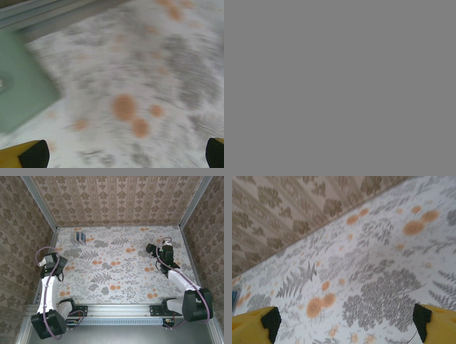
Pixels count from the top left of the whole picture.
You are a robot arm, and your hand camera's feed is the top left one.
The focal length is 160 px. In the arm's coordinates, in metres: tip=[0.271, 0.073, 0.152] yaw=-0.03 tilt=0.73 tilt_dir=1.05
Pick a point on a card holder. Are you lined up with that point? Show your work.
Card holder: pixel (18, 91)
Spot straight below the gripper: (86, 129)
Offset right in the picture ≈ -0.082 m
Offset up in the picture ≈ 0.047 m
Picture right, in the arm's axes = (cos(yaw), sin(yaw)) = (cos(-0.03), sin(-0.03)) = (1.000, -0.030)
Picture up, in the arm's axes = (-sin(yaw), cos(yaw)) = (0.030, 1.000)
Move = offset right × picture right + offset up × picture up = -0.082 × (1.000, -0.030) + 0.047 × (0.030, 1.000) = (-0.081, 0.049) m
Goal = tip + move = (0.271, 0.073) + (-0.081, 0.049) = (0.190, 0.122) m
Length of the move = √((-0.081)² + 0.049²) = 0.095 m
Lined up (within 0.02 m)? 0.095 ≥ 0.02, so no
